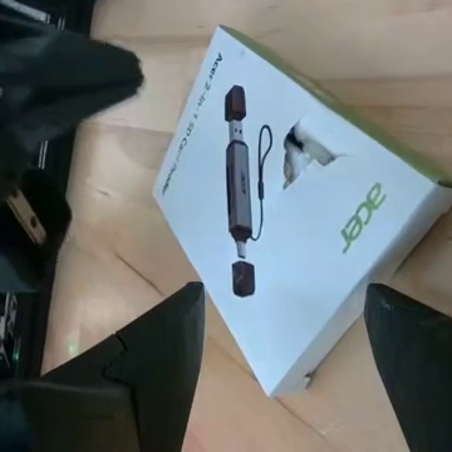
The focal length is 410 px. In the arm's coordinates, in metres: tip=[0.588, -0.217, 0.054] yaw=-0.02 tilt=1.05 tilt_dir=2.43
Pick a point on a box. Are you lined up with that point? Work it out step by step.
Box: pixel (300, 200)
Spot straight below the gripper: (302, 302)
Offset right in the picture ≈ 0.003 m
Offset up in the picture ≈ 0.029 m
Picture right, in the arm's axes = (cos(yaw), sin(yaw)) = (cos(-0.02), sin(-0.02)) = (1.000, -0.020)
Picture up, in the arm's axes = (-sin(yaw), cos(yaw)) = (0.020, 1.000)
Move = offset right × picture right + offset up × picture up = 0.003 × (1.000, -0.020) + 0.029 × (0.020, 1.000) = (0.004, 0.029) m
New position = tip + move = (0.588, -0.217) + (0.004, 0.029) = (0.592, -0.188) m
Length of the move = √(0.004² + 0.029²) = 0.029 m
Lined up (within 0.02 m)? 0.029 ≥ 0.02, so no
